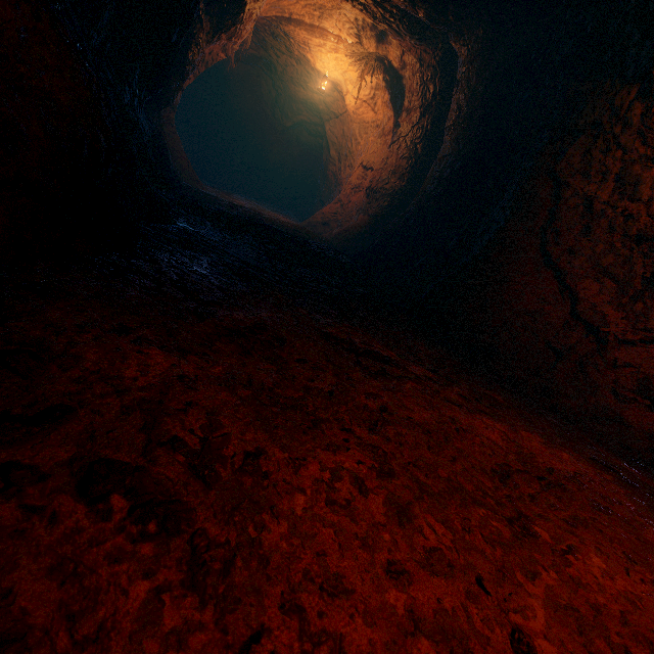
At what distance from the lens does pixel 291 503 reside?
3.39 feet

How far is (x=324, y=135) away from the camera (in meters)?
13.1

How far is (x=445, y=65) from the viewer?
6777 mm

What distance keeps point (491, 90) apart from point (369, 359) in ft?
19.5

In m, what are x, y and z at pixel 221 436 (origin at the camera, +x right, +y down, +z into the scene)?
(-0.37, 0.38, 1.13)

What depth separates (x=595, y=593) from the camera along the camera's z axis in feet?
3.74

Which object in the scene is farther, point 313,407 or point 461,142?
point 461,142

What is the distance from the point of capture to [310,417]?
1472mm

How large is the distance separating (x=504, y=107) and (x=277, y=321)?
5.83m

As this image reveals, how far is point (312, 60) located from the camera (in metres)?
9.70

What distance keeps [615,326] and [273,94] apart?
1375 cm

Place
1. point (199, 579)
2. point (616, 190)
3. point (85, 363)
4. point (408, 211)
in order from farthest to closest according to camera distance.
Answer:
point (408, 211) → point (616, 190) → point (85, 363) → point (199, 579)

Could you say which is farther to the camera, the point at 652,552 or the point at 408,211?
the point at 408,211

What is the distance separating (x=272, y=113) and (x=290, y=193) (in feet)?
10.6

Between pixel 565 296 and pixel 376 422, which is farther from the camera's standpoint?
pixel 565 296

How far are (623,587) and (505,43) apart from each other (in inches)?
278

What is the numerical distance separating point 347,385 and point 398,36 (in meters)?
8.17

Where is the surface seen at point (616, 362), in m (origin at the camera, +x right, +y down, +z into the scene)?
(2.73, 0.33, 3.08)

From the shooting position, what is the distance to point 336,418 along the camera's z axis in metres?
1.53

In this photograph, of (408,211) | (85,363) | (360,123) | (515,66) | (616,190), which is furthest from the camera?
(360,123)

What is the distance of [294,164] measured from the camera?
14414 mm

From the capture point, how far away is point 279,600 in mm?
771

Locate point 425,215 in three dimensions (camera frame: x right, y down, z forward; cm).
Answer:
(195, -222, 648)
